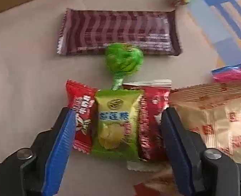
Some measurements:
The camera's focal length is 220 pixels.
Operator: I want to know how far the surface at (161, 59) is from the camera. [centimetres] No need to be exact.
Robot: Roughly 16 centimetres.
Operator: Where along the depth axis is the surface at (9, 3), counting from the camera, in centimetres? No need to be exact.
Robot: Roughly 17 centimetres.
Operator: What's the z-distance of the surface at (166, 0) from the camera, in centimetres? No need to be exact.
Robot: Roughly 19 centimetres.
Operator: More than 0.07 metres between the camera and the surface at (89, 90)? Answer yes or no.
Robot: Yes.
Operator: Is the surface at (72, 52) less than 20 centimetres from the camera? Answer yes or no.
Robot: Yes.
